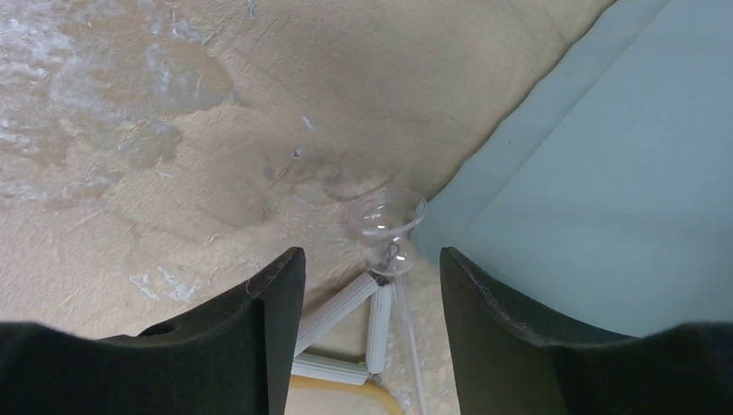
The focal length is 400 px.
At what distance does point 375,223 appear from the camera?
0.192m

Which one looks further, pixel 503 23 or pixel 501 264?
pixel 503 23

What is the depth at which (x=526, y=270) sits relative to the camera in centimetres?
13.3

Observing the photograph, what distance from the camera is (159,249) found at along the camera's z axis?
0.487 ft

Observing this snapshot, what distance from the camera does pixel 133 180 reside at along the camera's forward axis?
0.137 m

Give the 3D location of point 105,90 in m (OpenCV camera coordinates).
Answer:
(-0.082, -0.037, 0.126)

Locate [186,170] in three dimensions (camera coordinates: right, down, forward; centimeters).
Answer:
(-6.5, -1.3, 14.4)

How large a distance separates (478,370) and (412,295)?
5.09 inches

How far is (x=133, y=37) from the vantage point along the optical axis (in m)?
0.125

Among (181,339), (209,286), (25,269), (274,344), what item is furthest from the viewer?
(209,286)

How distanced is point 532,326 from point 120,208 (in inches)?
5.32

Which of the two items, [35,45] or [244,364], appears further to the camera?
[35,45]

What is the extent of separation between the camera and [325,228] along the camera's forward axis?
0.180 meters

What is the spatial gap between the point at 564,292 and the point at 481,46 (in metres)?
0.126

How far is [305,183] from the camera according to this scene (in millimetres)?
169

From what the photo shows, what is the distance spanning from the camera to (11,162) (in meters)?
0.120

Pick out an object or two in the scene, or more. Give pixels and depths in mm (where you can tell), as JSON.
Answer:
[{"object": "amber hose", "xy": [384, 396], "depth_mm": 236}, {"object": "small glass funnel", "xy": [387, 223]}, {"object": "white wire triangle", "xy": [357, 326]}]

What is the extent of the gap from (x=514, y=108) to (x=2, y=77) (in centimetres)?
21.0
